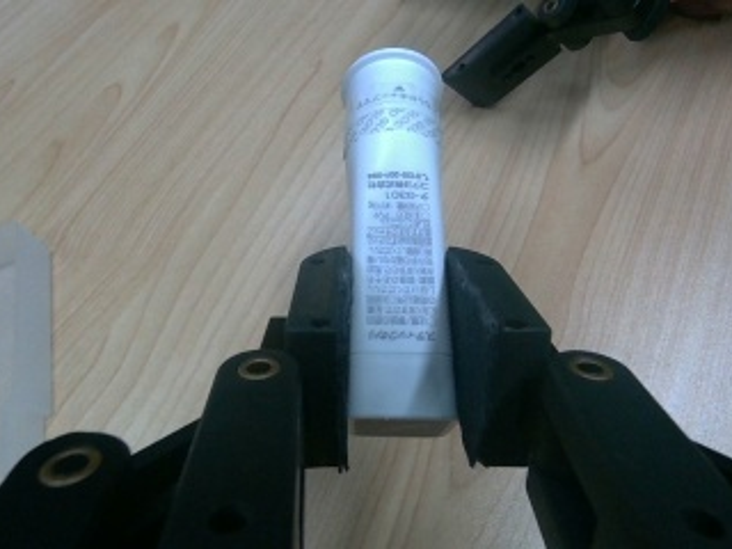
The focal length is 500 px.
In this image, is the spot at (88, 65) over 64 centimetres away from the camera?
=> no
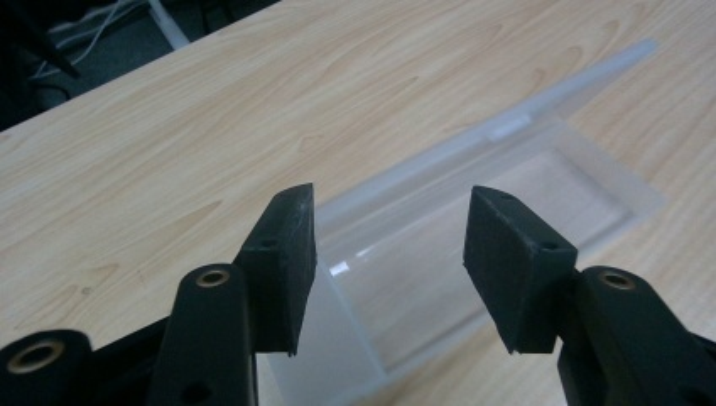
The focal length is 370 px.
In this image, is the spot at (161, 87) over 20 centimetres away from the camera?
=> yes
